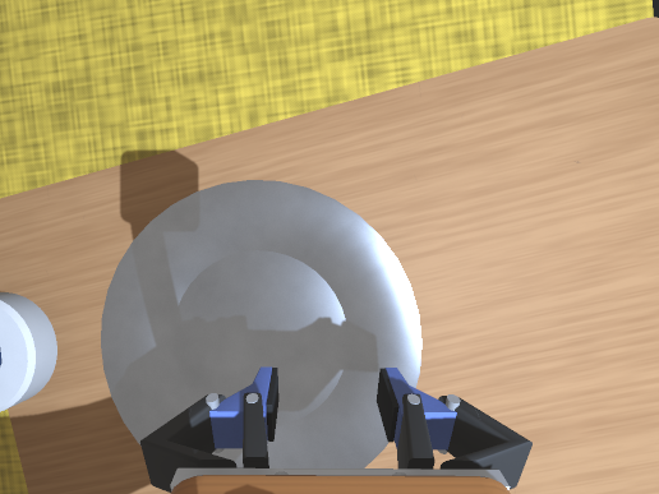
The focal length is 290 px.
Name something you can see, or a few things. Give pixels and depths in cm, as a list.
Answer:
- plate (257,308): 20.7 cm

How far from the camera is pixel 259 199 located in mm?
202

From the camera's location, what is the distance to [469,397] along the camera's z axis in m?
0.21

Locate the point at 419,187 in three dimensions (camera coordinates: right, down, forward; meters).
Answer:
(0.063, -0.041, 0.217)

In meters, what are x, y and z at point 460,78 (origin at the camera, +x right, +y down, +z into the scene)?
(0.090, -0.116, 0.221)

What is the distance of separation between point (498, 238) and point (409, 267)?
65 mm

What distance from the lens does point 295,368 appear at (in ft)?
0.68

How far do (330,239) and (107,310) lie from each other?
169mm

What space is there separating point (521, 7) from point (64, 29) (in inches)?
13.40

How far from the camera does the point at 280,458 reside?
0.20 meters

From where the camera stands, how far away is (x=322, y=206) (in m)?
0.20

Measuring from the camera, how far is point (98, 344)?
208mm

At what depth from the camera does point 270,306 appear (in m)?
0.21

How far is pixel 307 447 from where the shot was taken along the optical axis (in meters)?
0.20

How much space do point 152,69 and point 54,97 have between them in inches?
3.26
